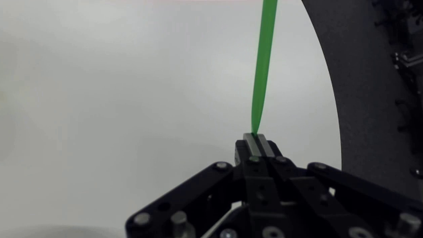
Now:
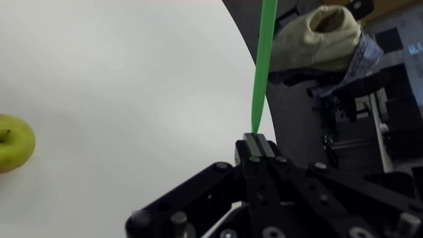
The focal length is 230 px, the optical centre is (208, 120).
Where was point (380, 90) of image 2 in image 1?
out of view
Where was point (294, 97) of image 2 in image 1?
[347, 16]
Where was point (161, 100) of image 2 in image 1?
[153, 15]
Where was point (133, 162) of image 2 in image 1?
[131, 90]
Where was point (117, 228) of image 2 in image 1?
[127, 162]
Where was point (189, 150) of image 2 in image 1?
[203, 71]
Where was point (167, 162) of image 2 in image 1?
[177, 87]
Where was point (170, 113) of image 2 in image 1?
[169, 30]
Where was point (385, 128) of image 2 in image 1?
out of view
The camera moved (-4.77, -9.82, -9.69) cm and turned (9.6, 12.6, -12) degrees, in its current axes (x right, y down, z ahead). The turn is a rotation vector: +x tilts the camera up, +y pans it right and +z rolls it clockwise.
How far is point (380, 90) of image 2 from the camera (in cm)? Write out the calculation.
In image 1: out of view, so can't triangulate
Estimated depth ≈ 264.5 cm
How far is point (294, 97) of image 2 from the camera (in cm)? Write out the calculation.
In image 1: (347, 16)
Lens distortion: small
With the camera's turn undone = (347, 16) rotated by (-9.6, -12.6, 12) degrees = (292, 89)
Shift in y = 89 - 97 = -8 px, too small to triangulate
Estimated depth ≈ 276.3 cm
